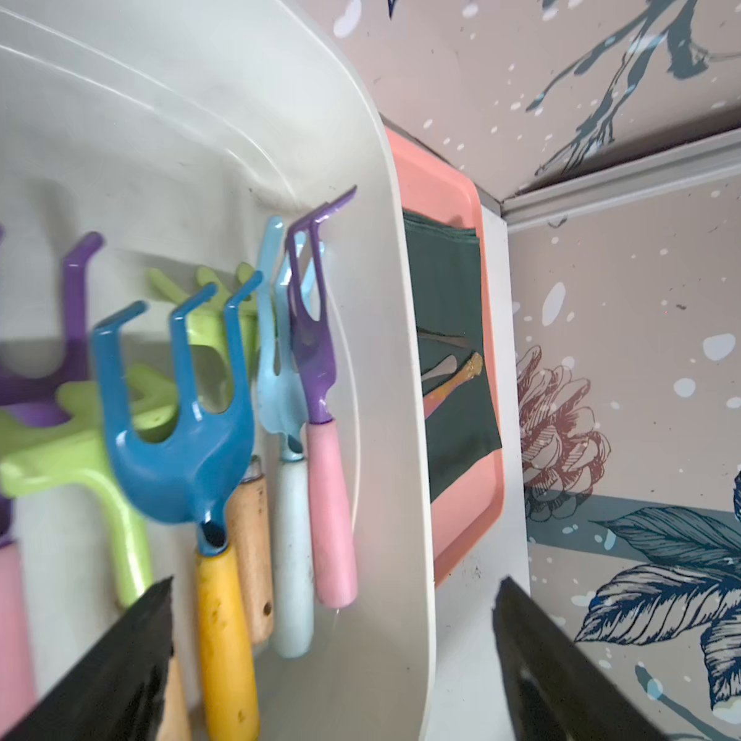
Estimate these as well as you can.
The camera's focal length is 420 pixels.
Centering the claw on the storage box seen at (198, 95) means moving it 7 cm left and 11 cm up.
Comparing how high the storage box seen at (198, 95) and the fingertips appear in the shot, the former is higher.
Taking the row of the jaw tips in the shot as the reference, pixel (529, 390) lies above it.
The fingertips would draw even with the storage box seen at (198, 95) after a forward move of 18 cm.
